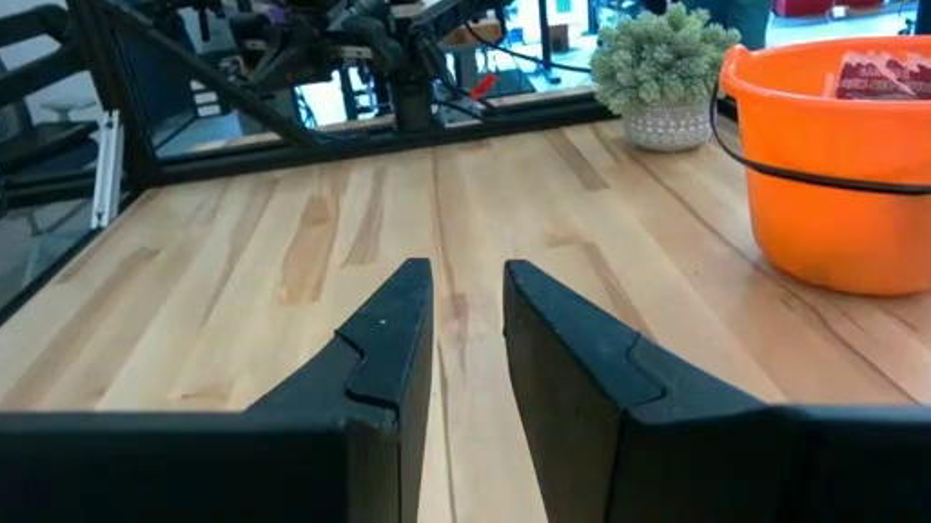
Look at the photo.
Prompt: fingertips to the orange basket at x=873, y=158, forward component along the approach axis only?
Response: about 19.3 cm

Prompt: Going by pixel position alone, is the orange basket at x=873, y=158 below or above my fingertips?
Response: above

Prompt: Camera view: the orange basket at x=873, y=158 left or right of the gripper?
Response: right

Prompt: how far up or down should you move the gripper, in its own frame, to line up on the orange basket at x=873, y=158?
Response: 3.4 cm down

